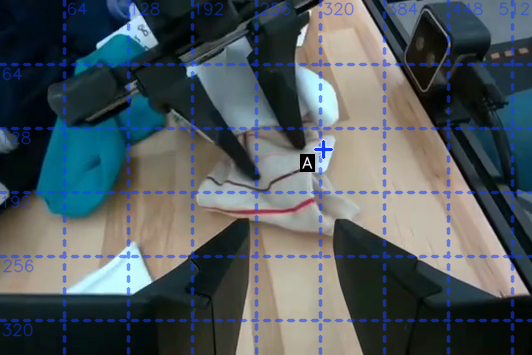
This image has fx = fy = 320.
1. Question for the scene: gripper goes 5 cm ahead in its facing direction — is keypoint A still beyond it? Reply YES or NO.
YES
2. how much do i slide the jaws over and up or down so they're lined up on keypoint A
Jog 2.8 cm right and 0.3 cm up.
